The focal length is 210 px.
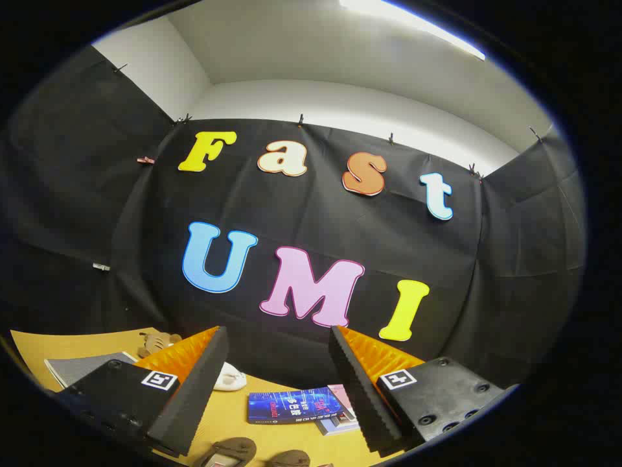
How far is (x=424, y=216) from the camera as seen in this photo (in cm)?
89.4

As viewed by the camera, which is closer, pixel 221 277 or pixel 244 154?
pixel 221 277

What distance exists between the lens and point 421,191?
0.928m

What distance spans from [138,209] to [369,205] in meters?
1.226

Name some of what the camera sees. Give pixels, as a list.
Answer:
- yellow bench [245, 427]

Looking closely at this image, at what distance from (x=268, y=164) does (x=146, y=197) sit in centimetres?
75.5

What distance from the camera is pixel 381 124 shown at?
112.1cm

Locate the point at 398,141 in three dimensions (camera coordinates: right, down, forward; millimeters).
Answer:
(532, -622, 1075)

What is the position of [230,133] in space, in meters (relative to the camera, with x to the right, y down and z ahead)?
(-0.449, -0.680, 1.057)

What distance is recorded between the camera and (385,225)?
884 mm

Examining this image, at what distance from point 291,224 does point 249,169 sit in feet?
1.288

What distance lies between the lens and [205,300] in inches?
31.23

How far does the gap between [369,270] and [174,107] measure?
1817 mm

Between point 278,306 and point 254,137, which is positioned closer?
point 278,306

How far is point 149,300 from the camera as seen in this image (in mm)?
797

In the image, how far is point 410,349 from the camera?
2.407ft

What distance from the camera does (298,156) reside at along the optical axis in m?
0.985

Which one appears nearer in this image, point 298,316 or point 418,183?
point 298,316
